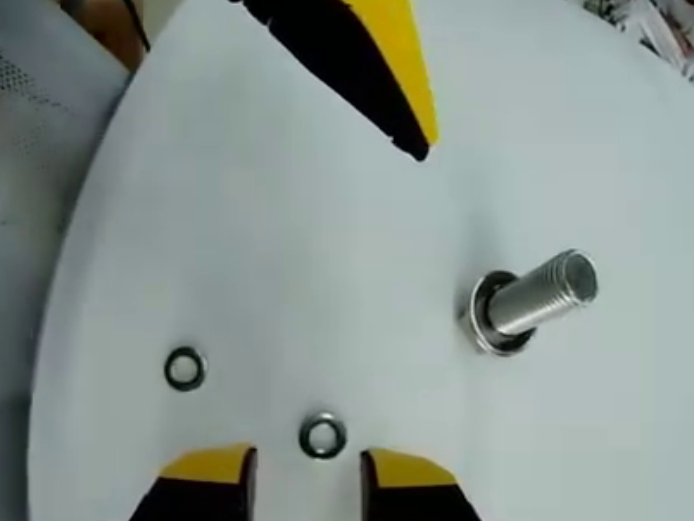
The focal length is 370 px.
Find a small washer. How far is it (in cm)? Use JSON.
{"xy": [321, 439], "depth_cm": 13.9}
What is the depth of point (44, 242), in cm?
17.0
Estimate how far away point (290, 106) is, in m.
0.189
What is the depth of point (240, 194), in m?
0.172
